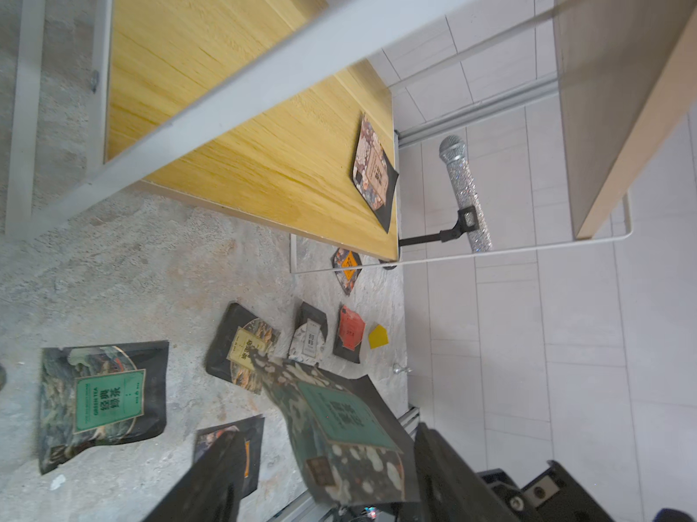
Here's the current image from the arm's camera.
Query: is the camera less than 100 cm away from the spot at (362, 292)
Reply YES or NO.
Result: YES
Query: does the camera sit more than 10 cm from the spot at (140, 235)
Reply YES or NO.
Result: YES
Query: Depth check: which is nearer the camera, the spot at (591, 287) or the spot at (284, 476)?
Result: the spot at (284, 476)
